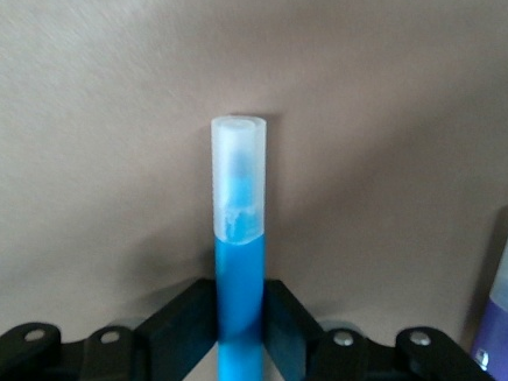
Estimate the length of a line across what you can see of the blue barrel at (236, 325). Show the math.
True size ≈ 1.4 cm
Edge pixels: (218, 325), (260, 325)
Size in pixels = 260 - 218 = 42 px
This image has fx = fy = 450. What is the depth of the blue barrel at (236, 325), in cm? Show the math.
Distance = focal length · true size / size in pixels = 450 · 1.4 / 42 = 15.0 cm
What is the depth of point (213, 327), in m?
0.15
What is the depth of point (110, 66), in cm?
13.6
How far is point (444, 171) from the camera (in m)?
0.14
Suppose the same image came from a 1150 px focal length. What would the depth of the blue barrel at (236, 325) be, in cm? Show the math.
Distance = focal length · true size / size in pixels = 1150 · 1.4 / 42 = 38.3 cm
